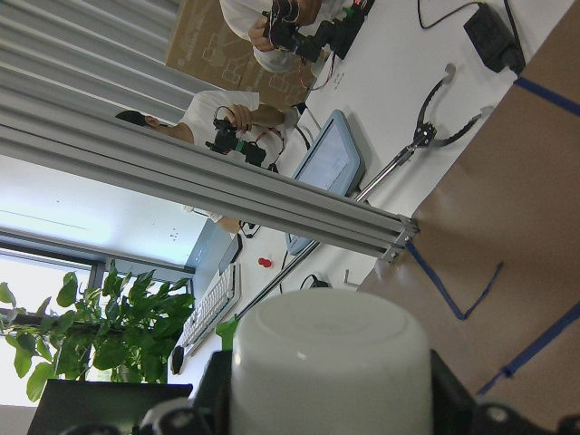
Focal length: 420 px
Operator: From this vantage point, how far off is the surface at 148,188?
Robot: 44.6 centimeters
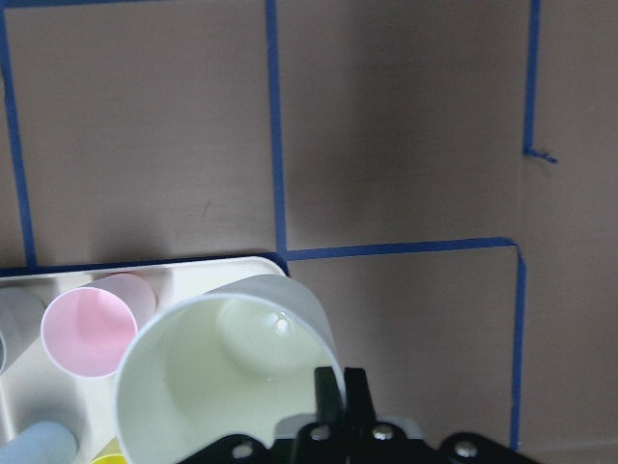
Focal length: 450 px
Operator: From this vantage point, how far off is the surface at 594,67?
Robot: 41.9 centimeters
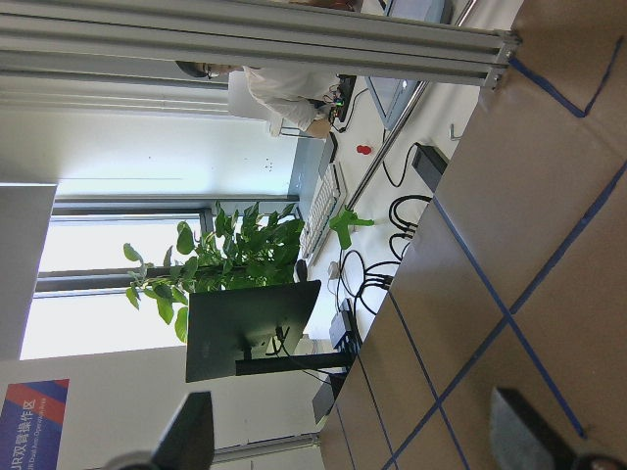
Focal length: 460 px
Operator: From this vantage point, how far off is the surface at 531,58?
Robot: 53.6 centimeters
